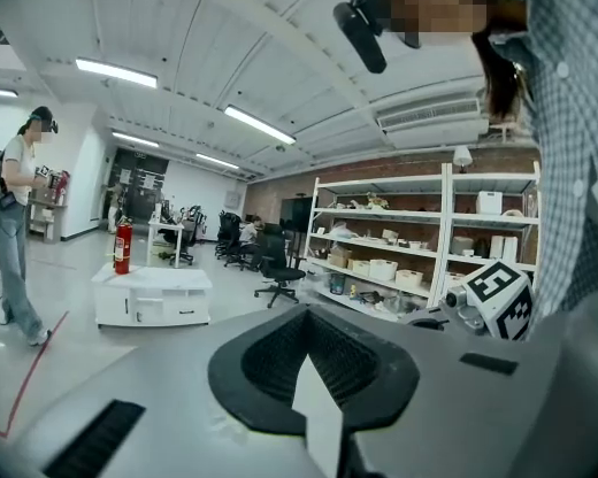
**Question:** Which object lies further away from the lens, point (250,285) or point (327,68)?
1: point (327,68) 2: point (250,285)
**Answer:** 2

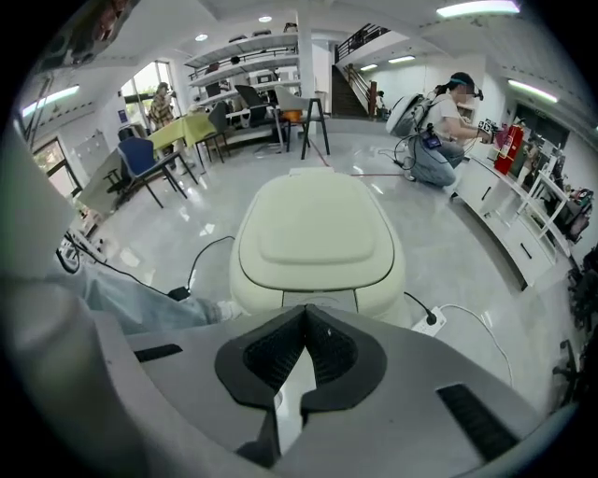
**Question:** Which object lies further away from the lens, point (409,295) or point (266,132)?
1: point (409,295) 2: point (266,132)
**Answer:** 2

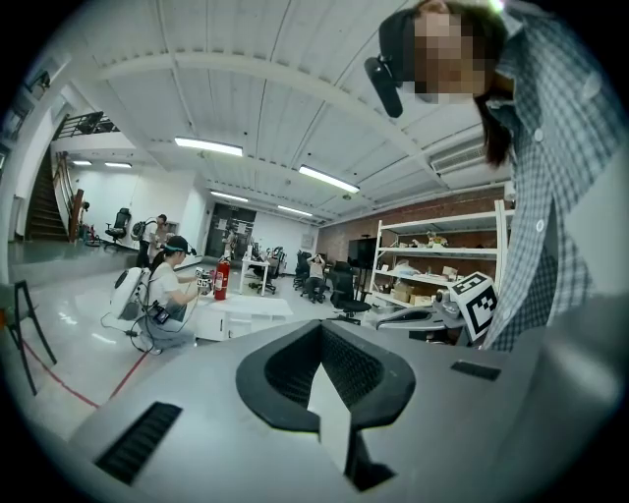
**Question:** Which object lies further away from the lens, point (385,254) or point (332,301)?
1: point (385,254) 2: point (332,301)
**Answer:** 1

